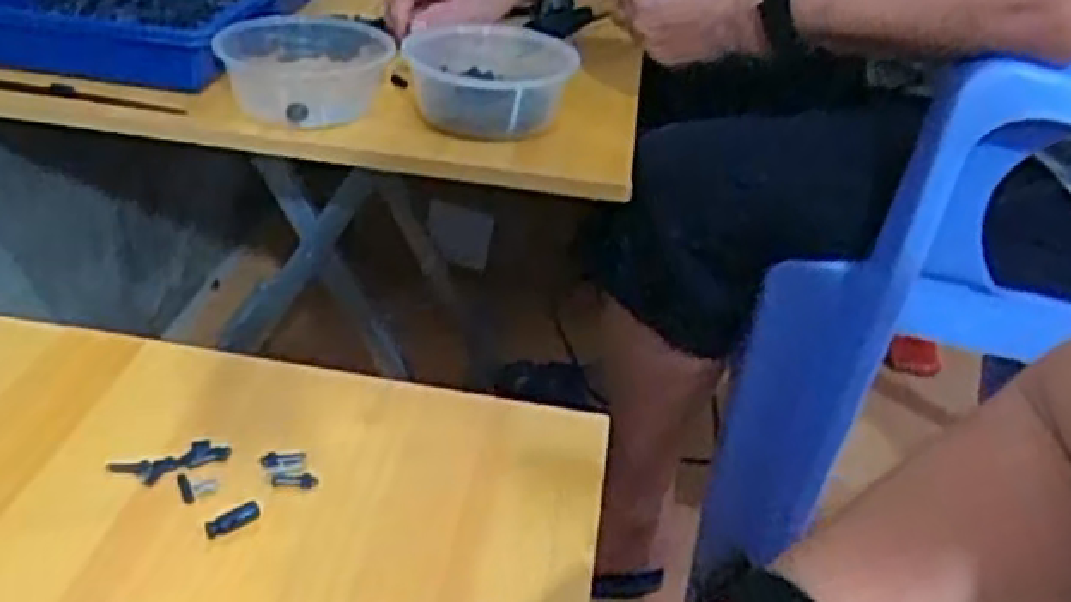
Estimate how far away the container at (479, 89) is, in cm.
84.4
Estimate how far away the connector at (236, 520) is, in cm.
43.9
